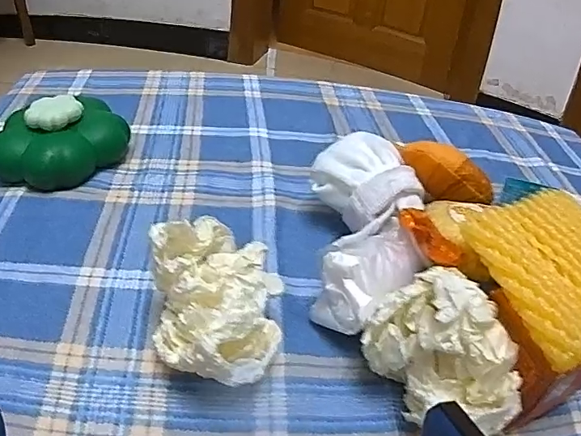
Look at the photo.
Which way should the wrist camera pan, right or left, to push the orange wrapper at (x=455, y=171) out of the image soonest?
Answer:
left
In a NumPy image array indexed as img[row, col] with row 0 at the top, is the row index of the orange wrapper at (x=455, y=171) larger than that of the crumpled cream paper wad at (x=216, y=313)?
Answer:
no
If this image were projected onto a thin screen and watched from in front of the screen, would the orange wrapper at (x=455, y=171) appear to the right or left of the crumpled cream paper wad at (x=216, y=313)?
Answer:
right
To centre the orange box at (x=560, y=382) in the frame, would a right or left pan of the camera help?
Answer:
right
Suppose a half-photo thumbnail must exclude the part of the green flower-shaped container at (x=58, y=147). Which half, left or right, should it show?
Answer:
right
